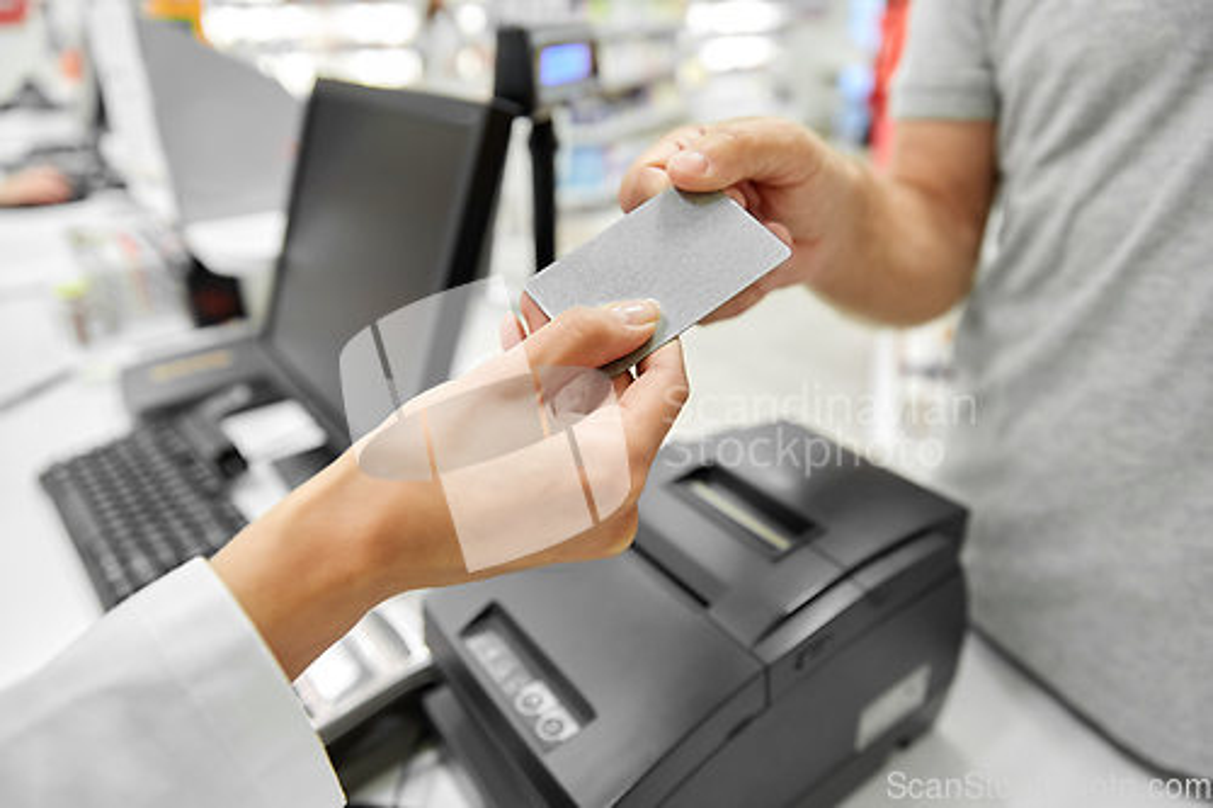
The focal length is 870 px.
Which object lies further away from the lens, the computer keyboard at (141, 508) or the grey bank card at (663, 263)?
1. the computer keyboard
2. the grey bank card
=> 1
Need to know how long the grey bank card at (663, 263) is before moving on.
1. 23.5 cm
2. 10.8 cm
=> 2
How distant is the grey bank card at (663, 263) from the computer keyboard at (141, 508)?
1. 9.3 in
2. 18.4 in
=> 2
